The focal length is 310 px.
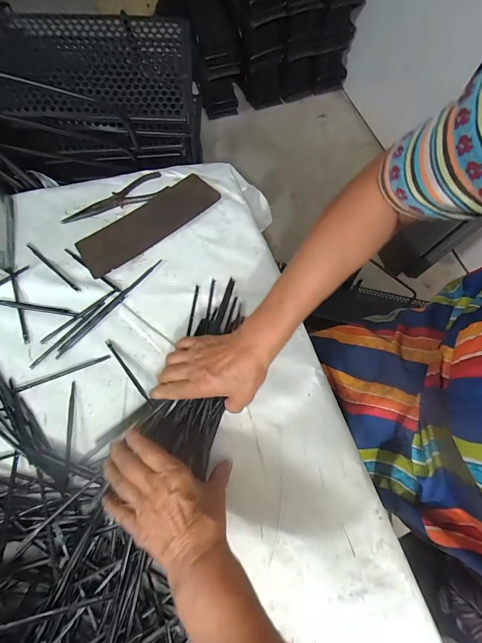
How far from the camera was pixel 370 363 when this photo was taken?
0.448 meters

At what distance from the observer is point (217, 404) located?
1.313 ft

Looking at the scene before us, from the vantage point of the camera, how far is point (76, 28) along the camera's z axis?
46.2 cm

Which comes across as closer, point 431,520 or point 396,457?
point 431,520

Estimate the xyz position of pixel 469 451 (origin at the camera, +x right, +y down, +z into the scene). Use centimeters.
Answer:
(18.1, 10.2, 24.5)

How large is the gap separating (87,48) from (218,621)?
0.704 meters

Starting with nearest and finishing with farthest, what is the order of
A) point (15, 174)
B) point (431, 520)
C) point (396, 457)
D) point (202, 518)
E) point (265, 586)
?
point (202, 518) → point (265, 586) → point (431, 520) → point (396, 457) → point (15, 174)

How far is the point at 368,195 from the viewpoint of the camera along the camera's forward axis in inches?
12.48

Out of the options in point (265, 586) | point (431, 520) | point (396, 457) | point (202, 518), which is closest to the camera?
point (202, 518)

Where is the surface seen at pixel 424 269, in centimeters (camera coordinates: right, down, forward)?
(64.0, -18.3, 108.2)

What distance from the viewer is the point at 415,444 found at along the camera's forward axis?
41.7 centimetres

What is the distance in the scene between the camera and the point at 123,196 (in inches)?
22.35

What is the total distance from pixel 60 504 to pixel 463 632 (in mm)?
473

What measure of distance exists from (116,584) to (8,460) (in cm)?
21.0

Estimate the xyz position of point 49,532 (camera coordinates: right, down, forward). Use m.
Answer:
(-0.217, 0.240, 0.353)

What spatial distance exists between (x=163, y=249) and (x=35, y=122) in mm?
257

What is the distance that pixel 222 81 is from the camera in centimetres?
143.9

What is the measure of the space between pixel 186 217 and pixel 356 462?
46.9 centimetres

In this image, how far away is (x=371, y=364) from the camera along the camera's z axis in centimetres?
44.8

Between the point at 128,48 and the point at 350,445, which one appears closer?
the point at 350,445

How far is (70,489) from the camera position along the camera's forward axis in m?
0.379

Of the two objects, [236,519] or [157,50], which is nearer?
[236,519]

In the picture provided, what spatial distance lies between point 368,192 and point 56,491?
494mm
